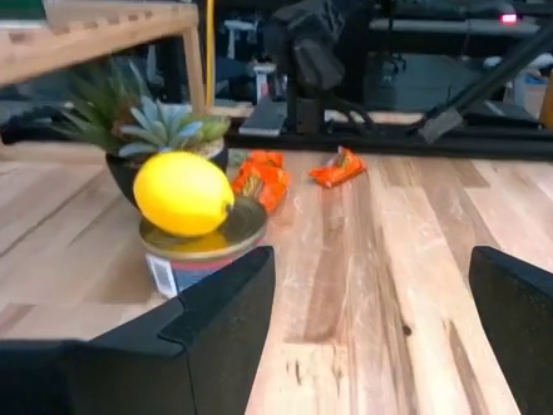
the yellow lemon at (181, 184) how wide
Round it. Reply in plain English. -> Edge to edge, the yellow lemon at (181, 184) spans 6 cm.
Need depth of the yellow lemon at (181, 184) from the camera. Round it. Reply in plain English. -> Measured from the camera, the yellow lemon at (181, 184) is 25 cm away.
